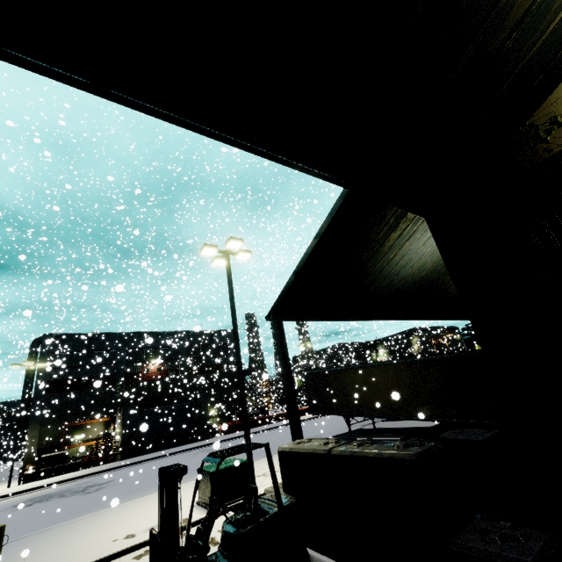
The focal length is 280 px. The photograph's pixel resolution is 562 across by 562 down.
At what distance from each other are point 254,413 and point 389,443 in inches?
1885

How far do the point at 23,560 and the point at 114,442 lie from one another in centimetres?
2533

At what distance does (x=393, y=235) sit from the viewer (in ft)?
28.6

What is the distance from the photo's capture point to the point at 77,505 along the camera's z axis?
1388 cm

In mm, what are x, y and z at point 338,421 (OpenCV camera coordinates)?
(5834, 14205, 28500)

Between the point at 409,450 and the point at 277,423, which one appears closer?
the point at 409,450

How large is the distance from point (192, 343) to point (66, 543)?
3615 cm

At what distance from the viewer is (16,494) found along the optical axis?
783 inches

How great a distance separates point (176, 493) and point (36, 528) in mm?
12440

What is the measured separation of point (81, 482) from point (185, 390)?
774 inches

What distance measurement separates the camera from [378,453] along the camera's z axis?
4.68 m

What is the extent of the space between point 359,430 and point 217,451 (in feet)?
51.3

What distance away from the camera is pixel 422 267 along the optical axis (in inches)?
424

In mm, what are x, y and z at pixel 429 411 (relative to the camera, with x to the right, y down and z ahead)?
(6836, 5989, 12906)

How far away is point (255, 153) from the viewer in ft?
9.98

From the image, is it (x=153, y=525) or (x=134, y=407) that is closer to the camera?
(x=153, y=525)

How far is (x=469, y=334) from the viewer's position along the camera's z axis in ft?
179

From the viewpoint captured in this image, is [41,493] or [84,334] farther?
[84,334]

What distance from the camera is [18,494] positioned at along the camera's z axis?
65.2ft

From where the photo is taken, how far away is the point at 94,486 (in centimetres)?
1788

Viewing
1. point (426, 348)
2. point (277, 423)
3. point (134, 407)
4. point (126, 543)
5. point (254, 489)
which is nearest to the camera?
point (254, 489)

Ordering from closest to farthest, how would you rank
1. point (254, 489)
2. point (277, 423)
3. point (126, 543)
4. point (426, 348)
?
point (254, 489)
point (126, 543)
point (277, 423)
point (426, 348)

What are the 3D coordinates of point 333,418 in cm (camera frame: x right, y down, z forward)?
(594, 1563, 3195)
